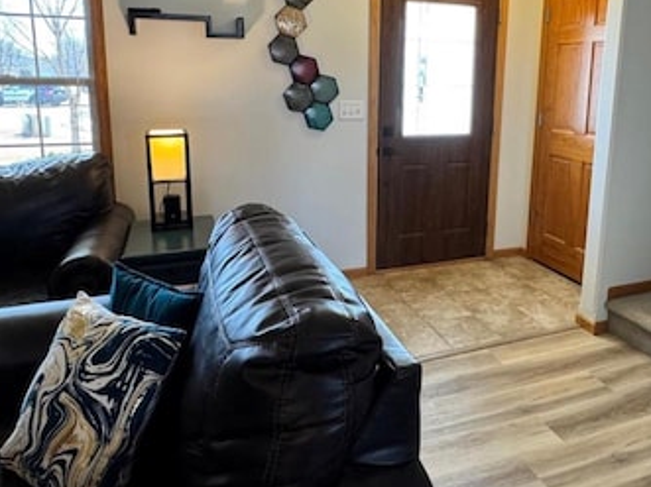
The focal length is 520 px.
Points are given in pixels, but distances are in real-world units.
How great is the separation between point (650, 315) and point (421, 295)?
130 cm

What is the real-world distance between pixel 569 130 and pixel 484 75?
2.31 feet

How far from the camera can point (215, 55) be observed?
9.74 feet

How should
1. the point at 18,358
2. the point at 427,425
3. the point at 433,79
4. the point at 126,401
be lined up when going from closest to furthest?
1. the point at 126,401
2. the point at 18,358
3. the point at 427,425
4. the point at 433,79

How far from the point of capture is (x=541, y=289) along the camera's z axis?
3410mm

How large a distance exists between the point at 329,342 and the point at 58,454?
694 millimetres

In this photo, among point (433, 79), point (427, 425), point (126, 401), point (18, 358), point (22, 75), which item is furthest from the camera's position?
point (433, 79)

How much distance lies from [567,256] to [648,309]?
815mm

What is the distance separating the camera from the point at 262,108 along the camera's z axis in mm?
3139

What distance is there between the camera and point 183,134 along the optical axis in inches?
110

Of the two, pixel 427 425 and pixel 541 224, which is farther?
pixel 541 224

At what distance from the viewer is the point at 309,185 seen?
3.38 metres

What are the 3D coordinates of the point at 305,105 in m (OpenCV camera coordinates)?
(-0.11, -0.88, 3.17)

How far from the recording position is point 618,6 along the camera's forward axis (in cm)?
234

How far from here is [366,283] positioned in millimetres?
3584

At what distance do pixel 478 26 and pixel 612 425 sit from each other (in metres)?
2.56

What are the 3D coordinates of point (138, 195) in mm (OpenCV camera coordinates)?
(-1066, -305, 3123)

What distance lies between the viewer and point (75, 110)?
2933mm

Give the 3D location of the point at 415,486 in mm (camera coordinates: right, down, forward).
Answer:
(175, 440, 1035)

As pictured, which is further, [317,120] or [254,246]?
[317,120]

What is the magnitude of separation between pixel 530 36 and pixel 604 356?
7.26ft

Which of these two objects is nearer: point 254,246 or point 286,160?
point 254,246

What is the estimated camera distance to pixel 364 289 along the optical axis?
349 centimetres
